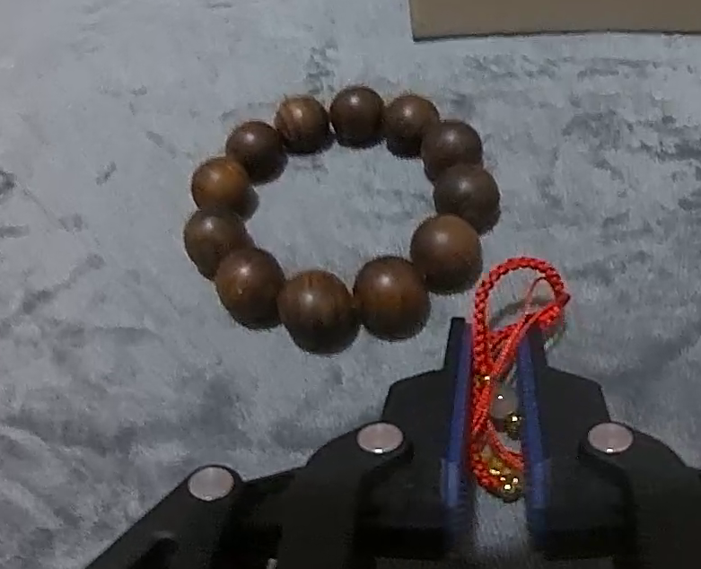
The surface at [327, 9] has a depth from the camera of 24.0 centimeters.
The surface at [99, 383] and the surface at [327, 9] are 19.2 centimeters apart.
Measured point to point, the surface at [456, 258] and the surface at [228, 479] are 8.7 centimeters apart.
The front-to-back separation from the surface at [680, 527] back to the surface at [79, 162] is 15.0 centimeters.
The depth of the surface at [228, 479] is 7.6 centimeters.
The distance from the surface at [79, 162] to the surface at [246, 260] is 11.0 centimeters.
